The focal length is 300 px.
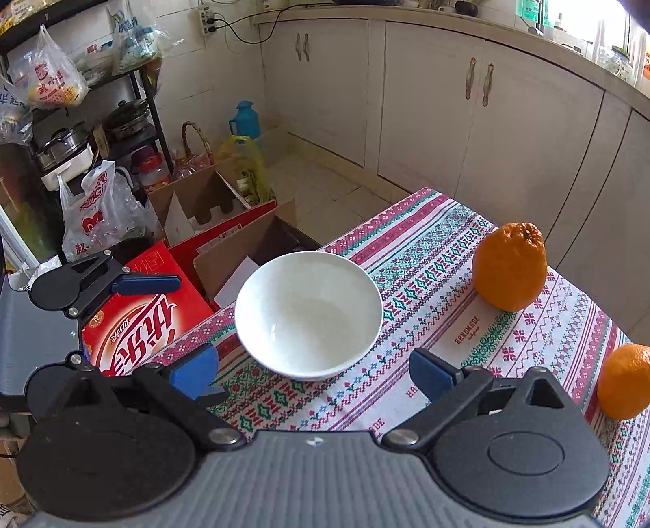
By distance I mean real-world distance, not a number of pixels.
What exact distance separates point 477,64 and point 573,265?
2.246 feet

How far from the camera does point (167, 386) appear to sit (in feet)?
0.257

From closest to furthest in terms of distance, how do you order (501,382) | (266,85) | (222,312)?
(501,382)
(222,312)
(266,85)

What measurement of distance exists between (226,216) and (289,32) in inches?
37.91

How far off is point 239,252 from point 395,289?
0.487 m

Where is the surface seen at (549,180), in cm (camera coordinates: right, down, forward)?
(68.7, -28.7, 65.3)

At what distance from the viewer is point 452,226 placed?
35.3cm

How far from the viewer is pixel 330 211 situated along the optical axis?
127.3cm

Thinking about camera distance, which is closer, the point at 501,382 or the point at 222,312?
the point at 501,382

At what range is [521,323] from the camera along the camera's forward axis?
261 mm

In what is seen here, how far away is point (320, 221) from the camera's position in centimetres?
123.7

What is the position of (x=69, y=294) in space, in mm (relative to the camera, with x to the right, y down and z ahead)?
(-171, 11, 160)

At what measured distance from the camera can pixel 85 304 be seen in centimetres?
16.3

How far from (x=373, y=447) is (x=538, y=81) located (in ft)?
3.055

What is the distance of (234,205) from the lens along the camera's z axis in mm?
1012

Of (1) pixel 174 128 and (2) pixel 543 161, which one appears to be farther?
(1) pixel 174 128

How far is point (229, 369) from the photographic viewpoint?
0.816 feet

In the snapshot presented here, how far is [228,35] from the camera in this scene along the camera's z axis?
111.7 cm

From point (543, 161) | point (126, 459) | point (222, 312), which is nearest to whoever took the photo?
point (126, 459)

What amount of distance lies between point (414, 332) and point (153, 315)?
0.402m

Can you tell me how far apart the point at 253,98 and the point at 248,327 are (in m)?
1.646

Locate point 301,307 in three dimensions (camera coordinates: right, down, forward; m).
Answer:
(-0.012, 0.025, 0.265)

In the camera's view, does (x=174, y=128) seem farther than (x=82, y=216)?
Yes
